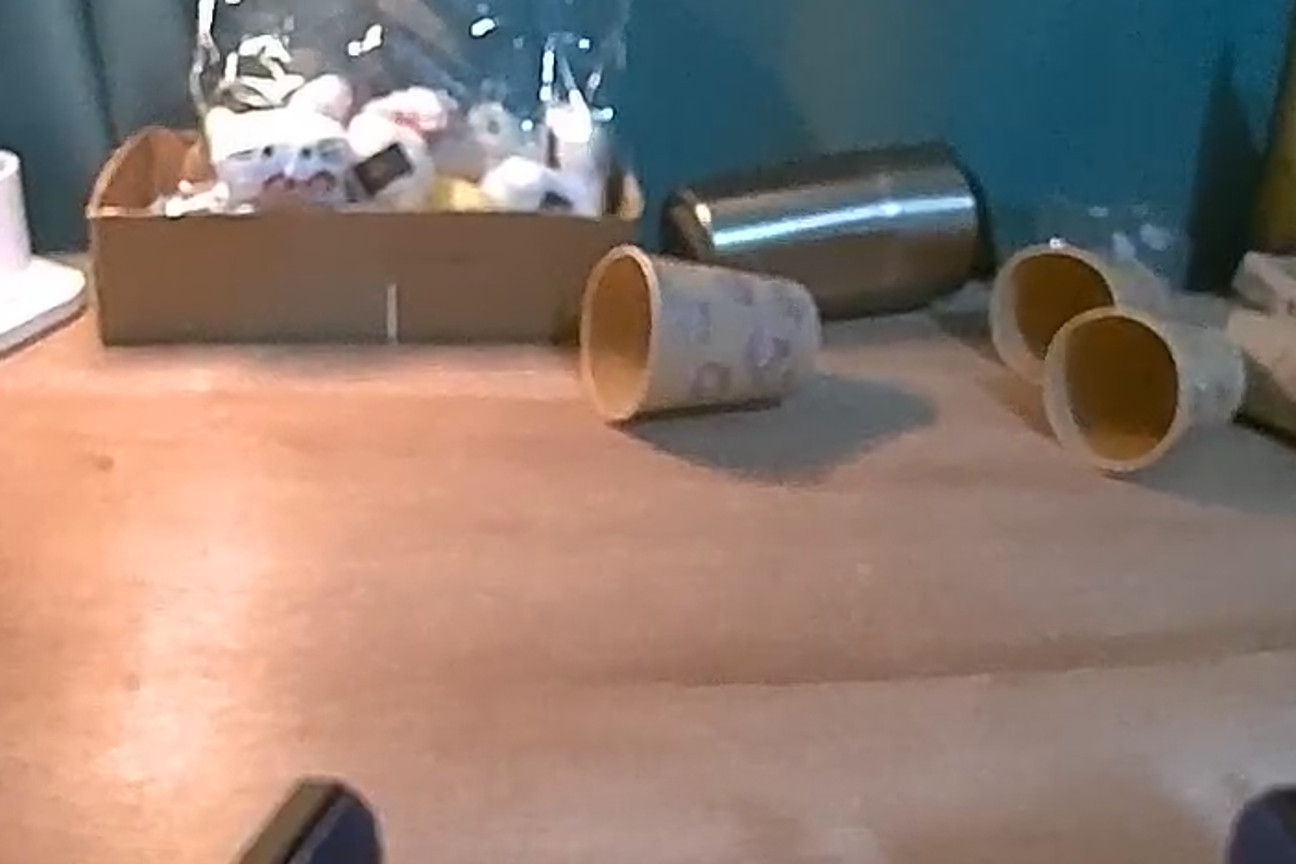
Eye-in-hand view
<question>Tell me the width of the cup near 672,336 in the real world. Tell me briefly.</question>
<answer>Looks like 56 mm.</answer>
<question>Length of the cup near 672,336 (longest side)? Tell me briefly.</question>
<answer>It's about 101 mm long.</answer>
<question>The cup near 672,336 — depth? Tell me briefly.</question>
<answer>Close to 422 mm.</answer>
